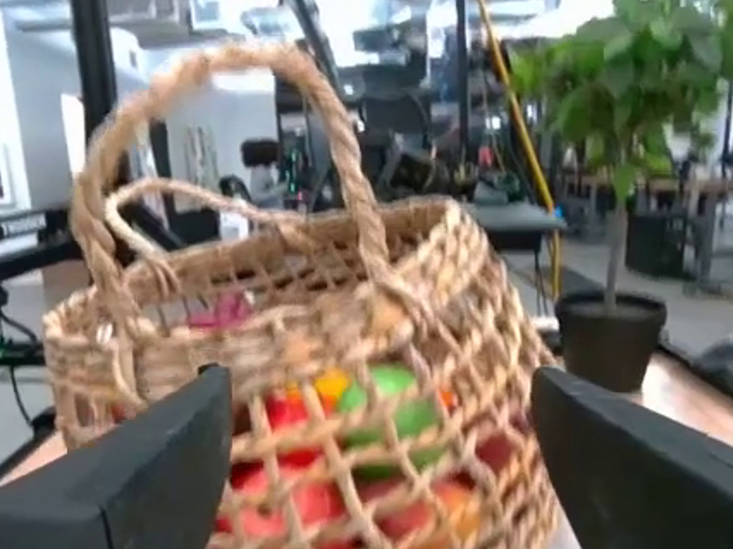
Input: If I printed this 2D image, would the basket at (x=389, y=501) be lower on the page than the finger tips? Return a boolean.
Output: True
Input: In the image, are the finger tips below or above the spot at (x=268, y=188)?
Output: Below
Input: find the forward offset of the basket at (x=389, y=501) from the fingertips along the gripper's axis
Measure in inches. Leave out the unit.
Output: 3.6
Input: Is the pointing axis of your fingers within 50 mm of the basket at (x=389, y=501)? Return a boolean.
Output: False
